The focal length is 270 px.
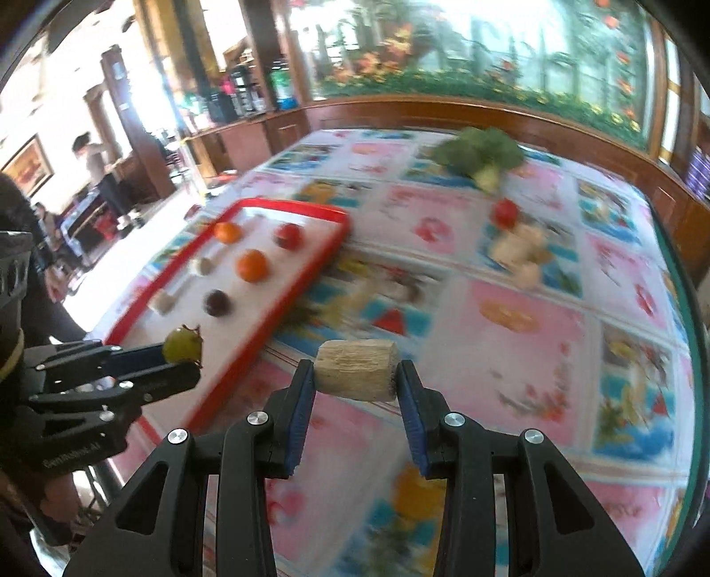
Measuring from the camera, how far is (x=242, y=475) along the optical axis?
5.3 centimetres

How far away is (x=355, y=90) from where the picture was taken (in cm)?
106.1

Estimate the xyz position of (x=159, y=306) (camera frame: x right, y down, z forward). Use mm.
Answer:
(-231, 13, 265)

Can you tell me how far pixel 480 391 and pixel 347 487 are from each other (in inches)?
4.48

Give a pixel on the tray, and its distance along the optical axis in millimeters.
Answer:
[293, 207], 328 millimeters

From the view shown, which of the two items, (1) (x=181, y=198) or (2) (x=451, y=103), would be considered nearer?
(2) (x=451, y=103)

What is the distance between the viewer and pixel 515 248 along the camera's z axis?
219mm

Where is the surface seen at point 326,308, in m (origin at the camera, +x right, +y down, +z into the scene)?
(-0.023, 0.011, 0.246)

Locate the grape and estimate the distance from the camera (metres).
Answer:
(181,346), 0.145 metres

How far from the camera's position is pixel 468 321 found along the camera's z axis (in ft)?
0.692

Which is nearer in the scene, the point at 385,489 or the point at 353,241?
the point at 385,489

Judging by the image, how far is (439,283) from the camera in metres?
0.242

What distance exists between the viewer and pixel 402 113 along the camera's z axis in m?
1.032

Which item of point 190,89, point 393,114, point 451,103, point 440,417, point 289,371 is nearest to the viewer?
point 440,417

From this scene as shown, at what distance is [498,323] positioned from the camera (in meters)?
0.204

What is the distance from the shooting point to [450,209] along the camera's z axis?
314 mm

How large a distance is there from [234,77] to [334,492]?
2.036m

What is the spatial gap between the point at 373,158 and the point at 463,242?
0.888ft

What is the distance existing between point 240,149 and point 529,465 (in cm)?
182.0
